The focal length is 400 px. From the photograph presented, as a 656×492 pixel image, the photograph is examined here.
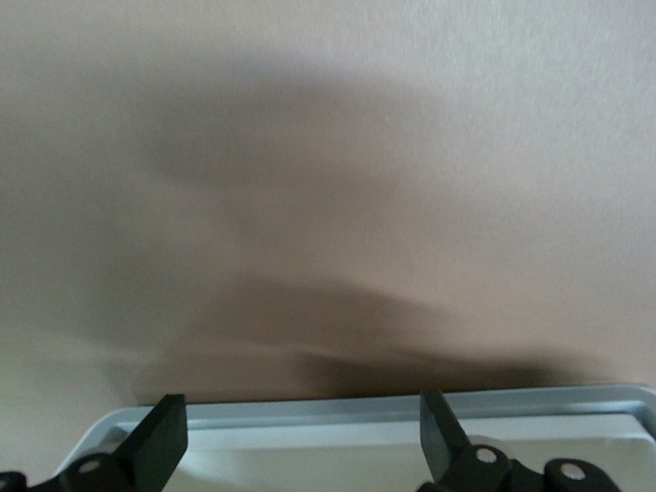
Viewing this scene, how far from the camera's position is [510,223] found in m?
0.16

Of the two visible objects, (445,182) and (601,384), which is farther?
(601,384)

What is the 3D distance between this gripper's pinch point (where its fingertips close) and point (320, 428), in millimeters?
51

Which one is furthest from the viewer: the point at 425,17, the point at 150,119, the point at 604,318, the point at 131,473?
the point at 604,318

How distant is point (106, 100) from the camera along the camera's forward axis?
15.1 centimetres

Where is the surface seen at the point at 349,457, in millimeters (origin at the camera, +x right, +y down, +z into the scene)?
(9, 105, 200)

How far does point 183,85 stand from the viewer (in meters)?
0.15

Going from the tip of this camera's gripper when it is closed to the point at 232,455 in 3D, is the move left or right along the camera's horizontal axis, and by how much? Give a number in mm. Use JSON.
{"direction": "left", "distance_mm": 42}

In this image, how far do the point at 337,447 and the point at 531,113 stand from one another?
0.567 feet

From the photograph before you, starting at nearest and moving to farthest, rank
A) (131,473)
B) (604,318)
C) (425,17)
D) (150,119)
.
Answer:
(131,473) < (425,17) < (150,119) < (604,318)

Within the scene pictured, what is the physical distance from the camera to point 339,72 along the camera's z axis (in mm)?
141

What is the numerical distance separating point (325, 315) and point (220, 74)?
113 mm

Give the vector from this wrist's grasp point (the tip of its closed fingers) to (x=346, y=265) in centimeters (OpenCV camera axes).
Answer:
(1.7, -5.5, 1.4)

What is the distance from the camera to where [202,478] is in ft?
0.71

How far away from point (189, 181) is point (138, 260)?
0.05 metres

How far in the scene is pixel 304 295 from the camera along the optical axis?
0.614 feet

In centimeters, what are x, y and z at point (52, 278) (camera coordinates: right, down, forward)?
(-13.6, 1.4, 19.2)

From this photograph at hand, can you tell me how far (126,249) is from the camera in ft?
0.60

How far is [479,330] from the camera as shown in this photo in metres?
0.19

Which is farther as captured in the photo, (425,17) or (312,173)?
(312,173)

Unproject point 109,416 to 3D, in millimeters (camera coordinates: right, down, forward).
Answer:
(-126, 95, 224)

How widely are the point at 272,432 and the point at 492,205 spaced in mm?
157

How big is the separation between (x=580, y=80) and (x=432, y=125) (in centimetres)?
5.2

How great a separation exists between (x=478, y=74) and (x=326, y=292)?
0.11 meters

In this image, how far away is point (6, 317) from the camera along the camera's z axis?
0.674 ft

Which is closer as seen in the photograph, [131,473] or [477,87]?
[131,473]

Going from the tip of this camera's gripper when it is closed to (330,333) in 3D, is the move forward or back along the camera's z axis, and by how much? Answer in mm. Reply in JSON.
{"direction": "forward", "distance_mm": 33}
